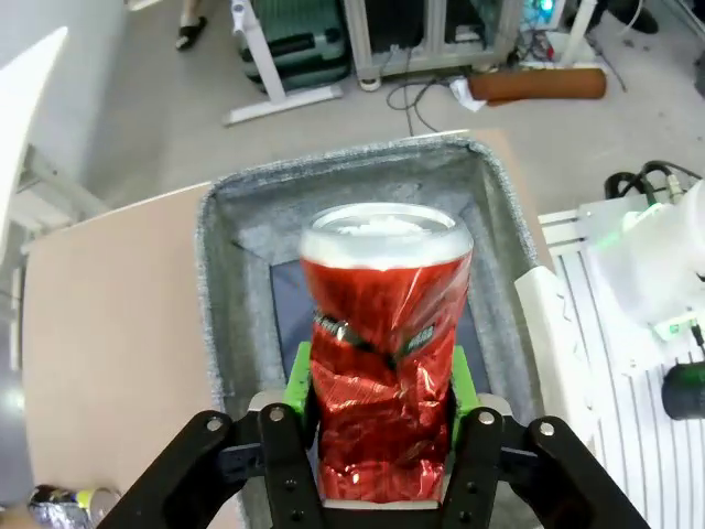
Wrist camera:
### Which is closer to the camera if you compare the basket at column 225, row 255 and the can at column 387, row 330?
The can.

### Which object, the surface at column 337, row 22 or the surface at column 213, row 213, has more distance to the camera?
The surface at column 337, row 22.

### Can you tell if the surface at column 514, row 225 is closer to the camera than the surface at column 499, row 19? (yes/no)
Yes.

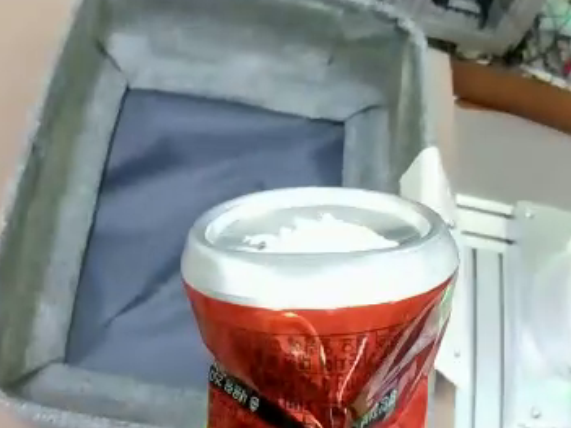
### Which is closer to the camera if you compare the surface at column 464, row 152 and the surface at column 399, row 336?
The surface at column 399, row 336.

### Which object, the surface at column 239, row 365 or the surface at column 509, row 153, has more distance to the camera?
The surface at column 509, row 153.

### Can you tell if the surface at column 316, row 349 is closer to the camera than the surface at column 78, row 422? (yes/no)
Yes.

